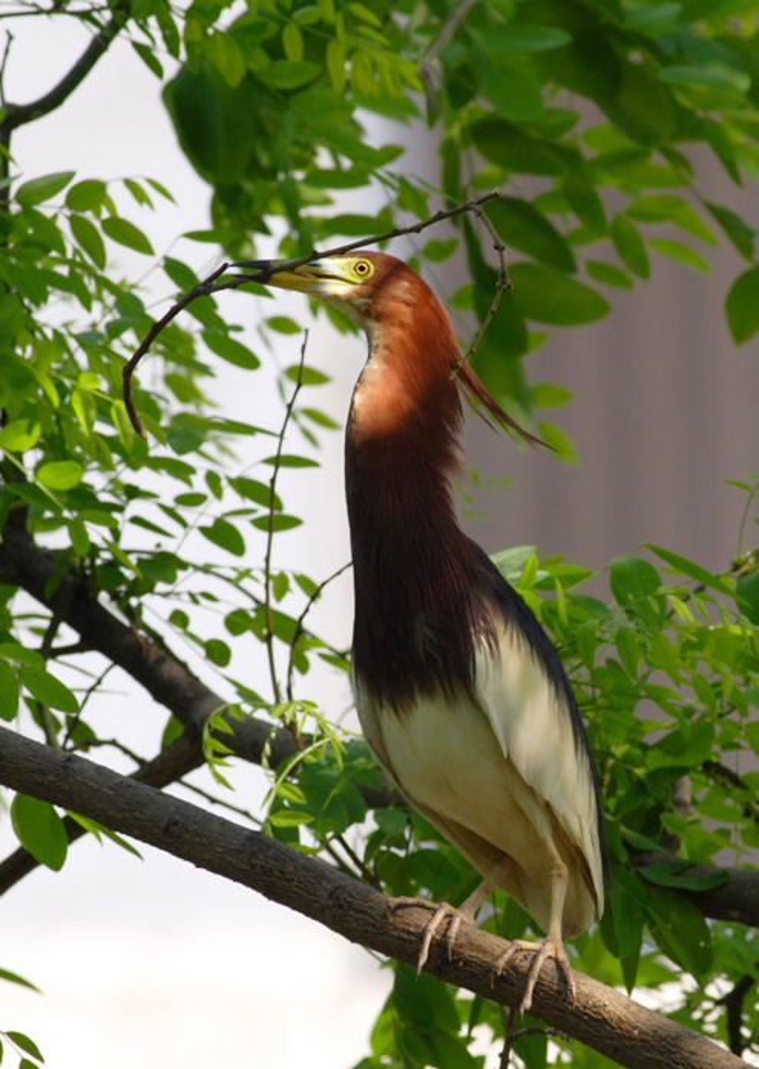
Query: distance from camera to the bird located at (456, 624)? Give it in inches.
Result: Approximately 41.2 in.
